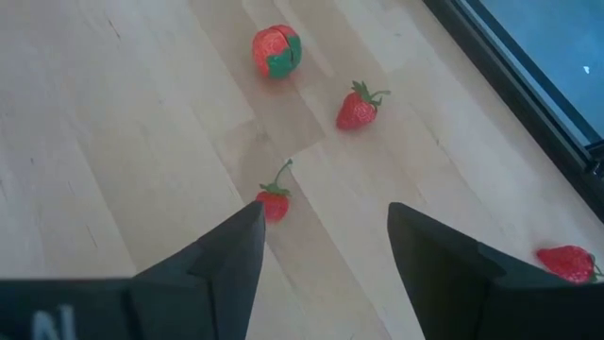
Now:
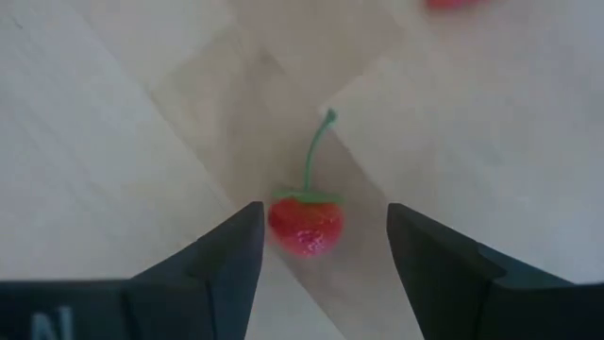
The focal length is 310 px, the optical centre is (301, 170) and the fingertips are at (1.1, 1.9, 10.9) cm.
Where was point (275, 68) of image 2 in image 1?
[268, 139]
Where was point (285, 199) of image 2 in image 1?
[262, 191]
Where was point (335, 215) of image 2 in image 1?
[285, 202]
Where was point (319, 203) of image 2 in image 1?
[277, 193]
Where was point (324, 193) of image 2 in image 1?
[280, 188]
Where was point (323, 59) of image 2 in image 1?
[290, 139]
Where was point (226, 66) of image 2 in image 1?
[247, 135]
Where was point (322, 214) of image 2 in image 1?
[278, 200]
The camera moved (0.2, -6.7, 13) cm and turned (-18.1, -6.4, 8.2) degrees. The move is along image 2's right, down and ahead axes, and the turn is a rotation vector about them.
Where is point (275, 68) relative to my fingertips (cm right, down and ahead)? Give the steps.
In image 1: (268, 139)
Lens distortion: small
Corrected for the turn = (268, 139) rotated by (18.1, 6.4, -8.2) degrees = (290, 37)
Shift in y = 37 − 68 = -31 px
Pixels from centre = 37 − 170 = -133 px
Depth = (focal length × move down − pixels from centre × move ahead) / shift = (310 × (-6.7) − (-133) × 13) / (-31) = (-2077 − (-1729)) / (-31) = -348 / (-31) = 11.2 cm
Right of the camera = (x − centre x) × depth / focal length = (275 − 301) × 11.2 / 310 = -0.9 cm
Down from the camera = (y − centre y) × depth / focal length = (68 − 170) × 11.2 / 310 = -3.7 cm
Offset = (right, down, depth) − fingertips = (-0.9, -3.7, 11.2) − (1.1, 1.9, 10.9) = (-2.0, -5.6, 0.3) cm
Would closing now pinch that exact spot? no
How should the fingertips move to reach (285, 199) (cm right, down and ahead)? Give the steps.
In image 1: (262, 191)
Lens distortion: small
Corrected for the turn = (262, 191) rotated by (18.1, 6.4, -8.2) degrees = (293, 95)
Shift in y = 95 − 199 = -104 px
Pixels from centre = 95 − 170 = -75 px
Depth = (focal length × move down − pixels from centre × move ahead) / shift = (310 × (-6.7) − (-75) × 13) / (-104) = (-2077 − (-975)) / (-104) = -1102 / (-104) = 10.6 cm
Right of the camera = (x − centre x) × depth / focal length = (285 − 301) × 10.6 / 310 = -0.5 cm
Down from the camera = (y − centre y) × depth / focal length = (199 − 170) × 10.6 / 310 = 1.0 cm
Offset = (right, down, depth) − fingertips = (-0.5, 1.0, 10.6) − (1.1, 1.9, 10.9) = (-1.6, -0.9, -0.3) cm
Would closing now pinch that exact spot? yes
